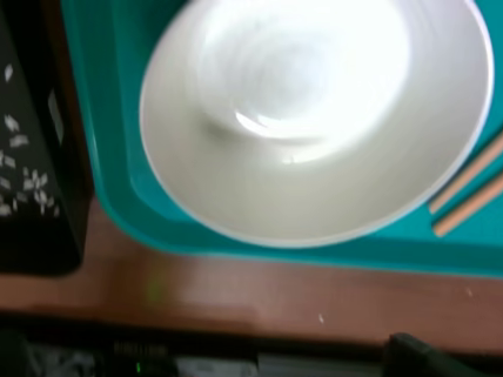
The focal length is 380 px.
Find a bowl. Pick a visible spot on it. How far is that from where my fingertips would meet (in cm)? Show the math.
Where the fingertips would meet: at (203, 347), depth ~ 9.5 cm
Bowl: at (316, 98), depth ~ 17.3 cm
Forward = object depth - fingertip depth = 17.3 - 9.5 = 7.8 cm
Right of the fingertips ~ 5.1 cm
Down from the fingertips ~ -8.6 cm
Distance = sqrt(forward**2 + right**2 + down**2) = sqrt(7.8**2 + 5.1**2 + (-8.6)**2) = 12.7 cm
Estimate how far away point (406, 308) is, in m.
0.297
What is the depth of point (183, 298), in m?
0.307
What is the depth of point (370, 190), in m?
0.169
